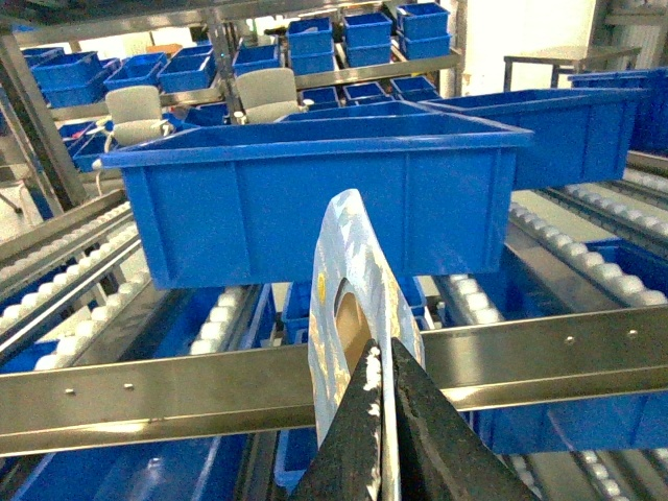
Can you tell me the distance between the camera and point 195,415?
418 millimetres

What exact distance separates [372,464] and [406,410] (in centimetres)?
1.6

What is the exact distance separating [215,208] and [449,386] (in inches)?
12.83

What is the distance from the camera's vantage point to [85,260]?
2.545ft

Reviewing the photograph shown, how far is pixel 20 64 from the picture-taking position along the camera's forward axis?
95.3 cm

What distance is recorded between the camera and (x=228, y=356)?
1.287ft

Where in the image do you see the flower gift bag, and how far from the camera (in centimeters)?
(350,303), 13.8 centimeters

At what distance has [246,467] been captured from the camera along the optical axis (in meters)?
0.932

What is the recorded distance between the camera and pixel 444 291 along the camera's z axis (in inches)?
22.17

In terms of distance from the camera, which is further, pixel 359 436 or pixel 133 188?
pixel 133 188

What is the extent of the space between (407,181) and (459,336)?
18.6 cm

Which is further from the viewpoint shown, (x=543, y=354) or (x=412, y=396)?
(x=543, y=354)

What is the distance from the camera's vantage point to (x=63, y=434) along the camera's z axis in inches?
16.51

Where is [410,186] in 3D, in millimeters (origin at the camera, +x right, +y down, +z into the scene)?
(78, -85, 486)

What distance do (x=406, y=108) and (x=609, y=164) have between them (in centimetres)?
42.7

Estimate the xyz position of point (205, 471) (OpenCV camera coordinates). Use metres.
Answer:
(-0.263, 0.405, 0.797)

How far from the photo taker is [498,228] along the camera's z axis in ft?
1.695

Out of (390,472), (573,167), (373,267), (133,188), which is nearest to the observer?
(390,472)
